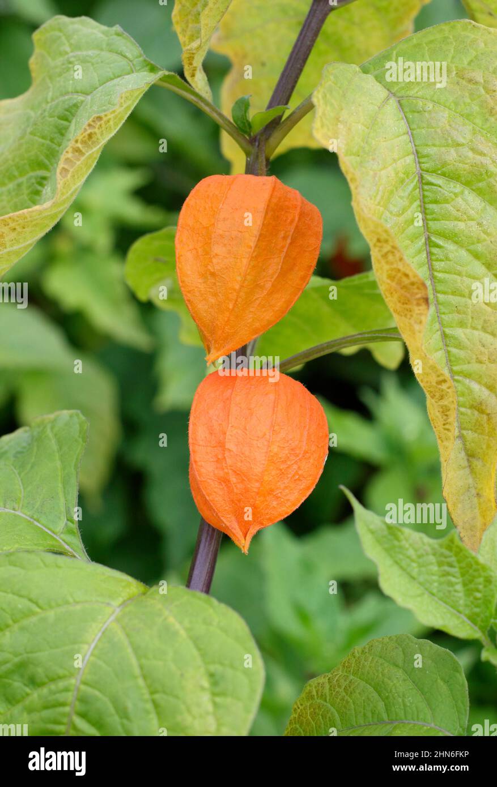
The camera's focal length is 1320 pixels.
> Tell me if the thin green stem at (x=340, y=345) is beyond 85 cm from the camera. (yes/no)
no
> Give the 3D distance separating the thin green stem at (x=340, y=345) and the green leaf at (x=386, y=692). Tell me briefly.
Just about 10.3 cm.
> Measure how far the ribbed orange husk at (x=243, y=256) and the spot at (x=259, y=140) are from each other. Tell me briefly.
About 4.8 cm, straight-line.
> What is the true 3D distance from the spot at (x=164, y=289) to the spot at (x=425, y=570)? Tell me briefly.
Estimated: 14.8 cm.
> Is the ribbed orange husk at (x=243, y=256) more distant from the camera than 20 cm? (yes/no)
yes
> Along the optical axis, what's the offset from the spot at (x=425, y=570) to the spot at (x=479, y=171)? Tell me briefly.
Around -5.2 cm, I think.
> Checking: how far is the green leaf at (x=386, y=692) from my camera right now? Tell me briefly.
Roughly 37.1 cm from the viewpoint.
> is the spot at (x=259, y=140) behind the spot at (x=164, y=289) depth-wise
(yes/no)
no
